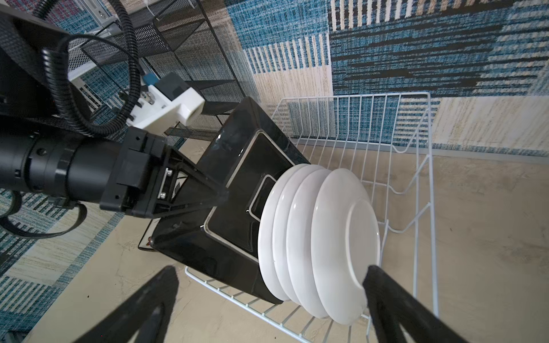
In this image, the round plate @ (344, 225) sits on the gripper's right.
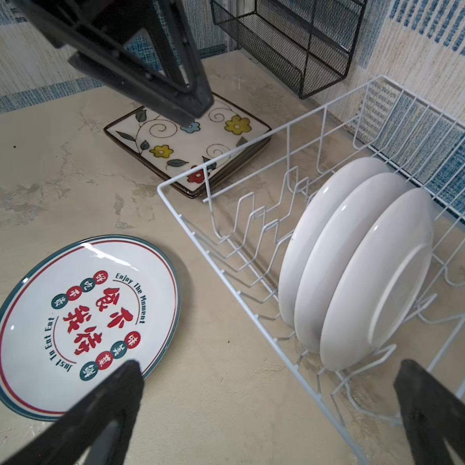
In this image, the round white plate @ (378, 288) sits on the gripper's right.
